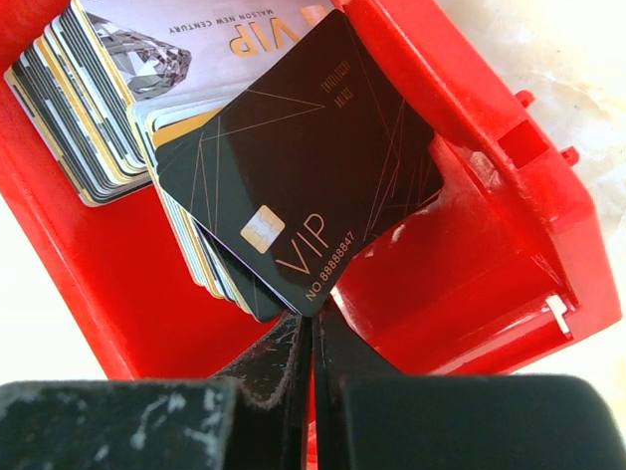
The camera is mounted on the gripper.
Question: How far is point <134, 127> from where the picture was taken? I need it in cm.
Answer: 11.5 cm

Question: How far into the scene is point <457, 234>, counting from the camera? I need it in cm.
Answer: 15.7 cm

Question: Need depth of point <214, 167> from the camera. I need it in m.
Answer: 0.113 m

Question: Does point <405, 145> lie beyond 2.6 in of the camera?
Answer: Yes

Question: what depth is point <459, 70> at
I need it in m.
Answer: 0.100 m

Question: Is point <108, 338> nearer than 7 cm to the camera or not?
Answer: No

